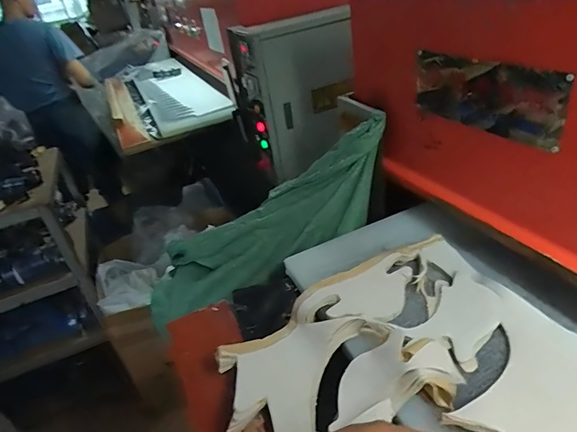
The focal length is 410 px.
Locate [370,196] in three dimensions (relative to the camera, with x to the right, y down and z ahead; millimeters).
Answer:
(173, -41, 861)

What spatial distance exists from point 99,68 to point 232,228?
5.814 ft

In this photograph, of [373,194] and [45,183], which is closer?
[373,194]

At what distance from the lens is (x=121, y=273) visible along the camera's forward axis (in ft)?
5.12

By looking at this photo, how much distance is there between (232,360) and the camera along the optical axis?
0.59 m

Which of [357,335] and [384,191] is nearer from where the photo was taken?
[357,335]

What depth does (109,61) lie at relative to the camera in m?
2.23

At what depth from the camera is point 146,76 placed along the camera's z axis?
210.7 cm

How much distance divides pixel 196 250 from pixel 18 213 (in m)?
0.57

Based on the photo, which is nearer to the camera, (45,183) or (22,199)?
(22,199)

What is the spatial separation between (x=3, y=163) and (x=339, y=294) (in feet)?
3.69

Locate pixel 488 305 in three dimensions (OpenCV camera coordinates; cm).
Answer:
(29.4, 13.1, 59.7)

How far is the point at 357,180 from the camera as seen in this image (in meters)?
0.85

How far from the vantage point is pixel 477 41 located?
60.7 cm

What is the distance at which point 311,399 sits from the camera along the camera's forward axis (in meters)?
0.58

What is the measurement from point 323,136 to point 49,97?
119.7cm

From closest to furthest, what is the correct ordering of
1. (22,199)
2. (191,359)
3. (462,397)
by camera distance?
1. (462,397)
2. (191,359)
3. (22,199)

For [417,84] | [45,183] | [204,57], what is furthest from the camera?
[204,57]

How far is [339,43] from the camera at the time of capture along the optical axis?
118.8 cm

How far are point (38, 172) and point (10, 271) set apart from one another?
322mm

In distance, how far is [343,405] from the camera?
1.751ft

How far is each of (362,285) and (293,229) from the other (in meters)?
0.25

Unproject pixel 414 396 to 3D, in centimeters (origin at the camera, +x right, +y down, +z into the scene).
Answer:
(15.9, 22.9, 51.6)
